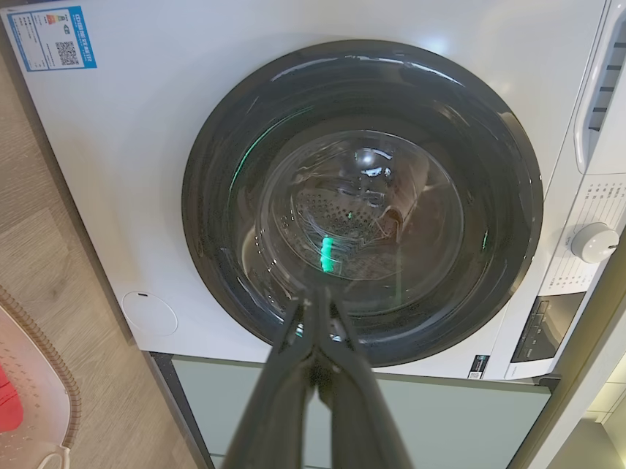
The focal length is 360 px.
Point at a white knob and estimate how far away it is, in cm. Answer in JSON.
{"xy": [594, 242], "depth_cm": 46.3}
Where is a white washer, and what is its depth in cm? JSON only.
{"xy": [133, 64], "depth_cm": 43.6}
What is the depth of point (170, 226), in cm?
55.7
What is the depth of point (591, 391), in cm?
62.4
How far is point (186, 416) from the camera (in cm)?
91.2
